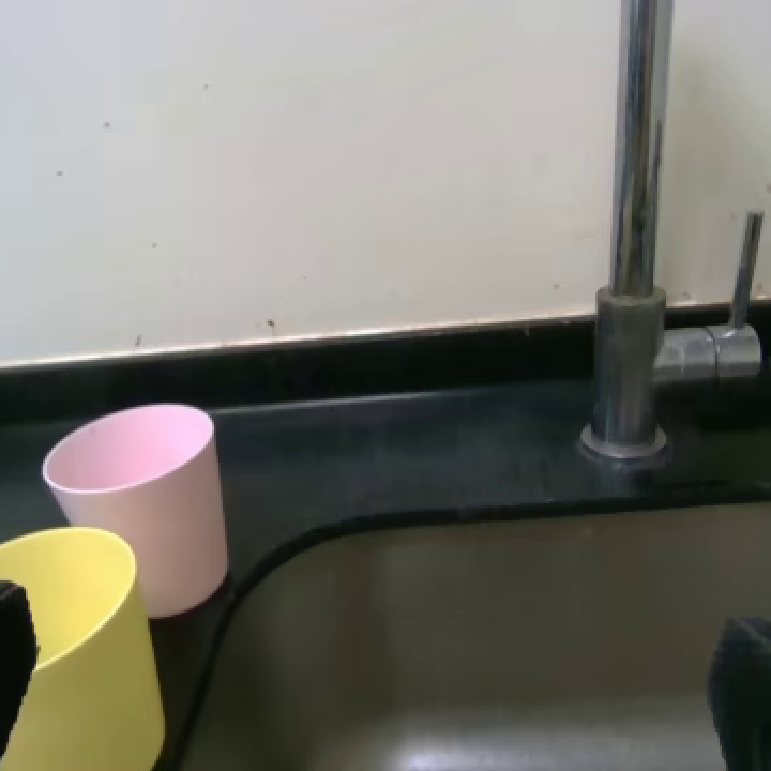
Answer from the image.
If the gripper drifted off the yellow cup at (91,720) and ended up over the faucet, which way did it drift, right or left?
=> Right.
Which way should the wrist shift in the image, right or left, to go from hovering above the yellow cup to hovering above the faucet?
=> Right.
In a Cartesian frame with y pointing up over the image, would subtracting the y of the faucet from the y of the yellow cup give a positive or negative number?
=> Negative.
